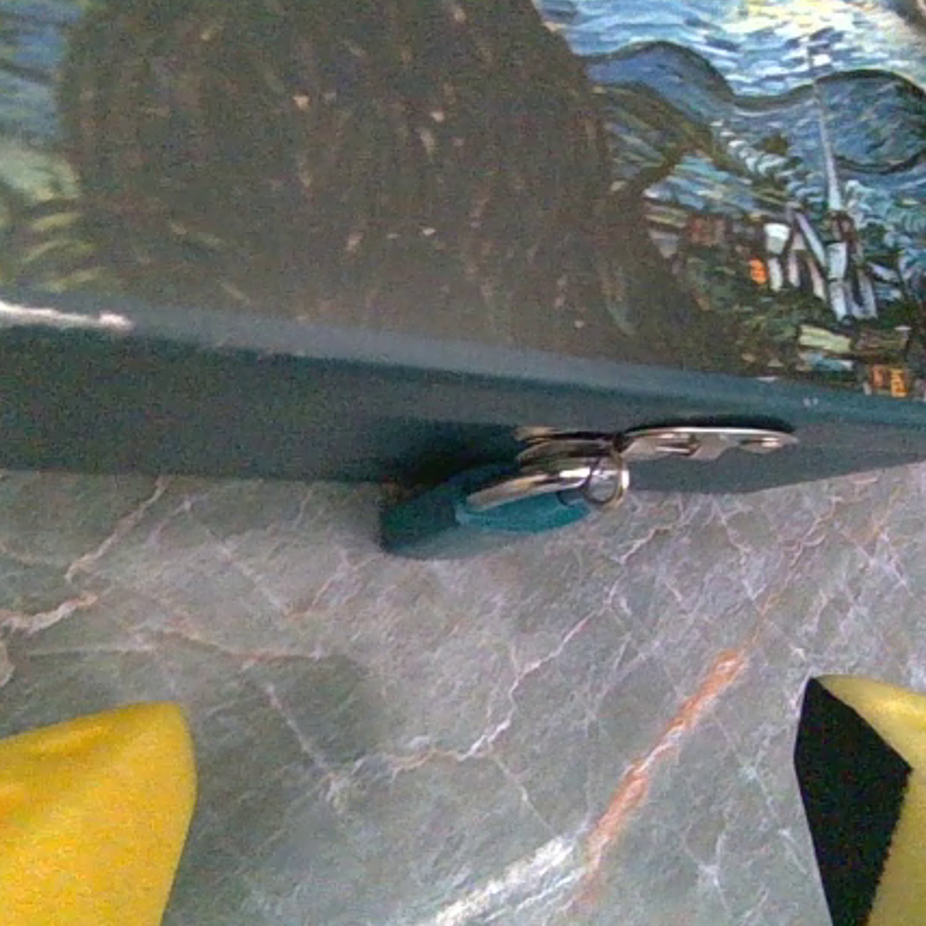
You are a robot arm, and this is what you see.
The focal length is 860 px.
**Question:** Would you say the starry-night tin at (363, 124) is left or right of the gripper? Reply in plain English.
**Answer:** With respect to the fingers, the starry-night tin at (363, 124) is located on the left.

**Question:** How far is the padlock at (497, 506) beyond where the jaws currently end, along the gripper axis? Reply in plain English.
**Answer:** In the pointing direction, the distance still to close between the jaws and the padlock at (497, 506) is 2.8 cm.

